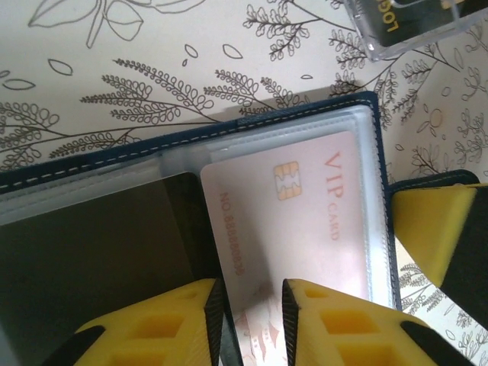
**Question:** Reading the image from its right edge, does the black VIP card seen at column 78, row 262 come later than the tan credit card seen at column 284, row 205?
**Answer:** Yes.

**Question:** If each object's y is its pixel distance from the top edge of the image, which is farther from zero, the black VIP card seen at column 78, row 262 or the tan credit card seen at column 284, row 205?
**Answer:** The black VIP card.

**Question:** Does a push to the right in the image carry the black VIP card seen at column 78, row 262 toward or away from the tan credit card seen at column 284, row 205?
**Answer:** Toward.

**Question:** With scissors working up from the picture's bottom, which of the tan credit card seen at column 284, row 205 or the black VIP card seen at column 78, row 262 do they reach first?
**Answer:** The black VIP card.

